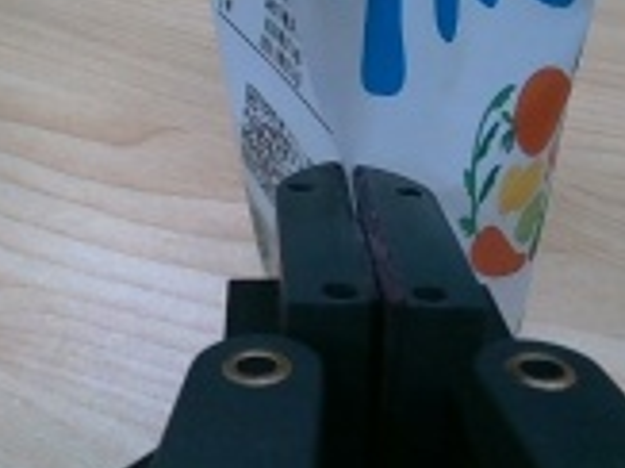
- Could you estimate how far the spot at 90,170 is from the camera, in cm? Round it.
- around 23 centimetres
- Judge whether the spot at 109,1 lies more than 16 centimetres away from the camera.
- yes
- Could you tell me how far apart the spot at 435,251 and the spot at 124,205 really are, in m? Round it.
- around 0.14 metres
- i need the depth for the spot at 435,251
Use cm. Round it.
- around 9 centimetres
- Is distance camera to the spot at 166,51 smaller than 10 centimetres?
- no
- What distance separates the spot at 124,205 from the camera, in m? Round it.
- around 0.22 metres
